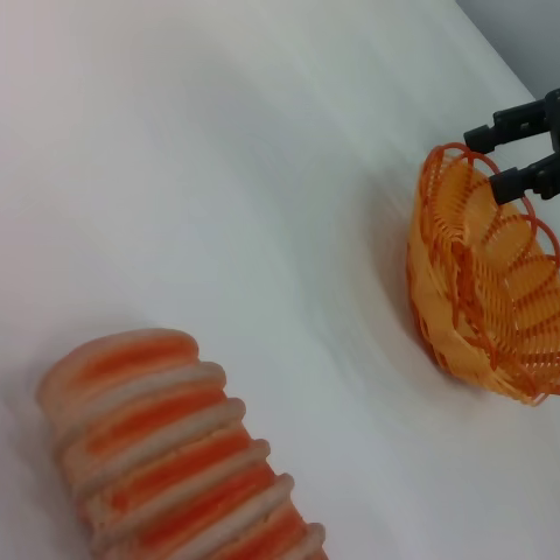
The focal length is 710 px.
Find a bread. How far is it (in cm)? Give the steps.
Position in the image: (172, 481)
Endpoints: (77, 503), (247, 433)
Size in pixels = sqrt((247 - 77)^2 + (503 - 433)^2) = 184 px
Real size: about 6.2 cm
Depth = focal length * real size / size in pixels = 710 * 6.2 / 184 = 23.9 cm
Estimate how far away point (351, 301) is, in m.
0.397
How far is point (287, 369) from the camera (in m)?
0.340
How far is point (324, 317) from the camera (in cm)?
37.6
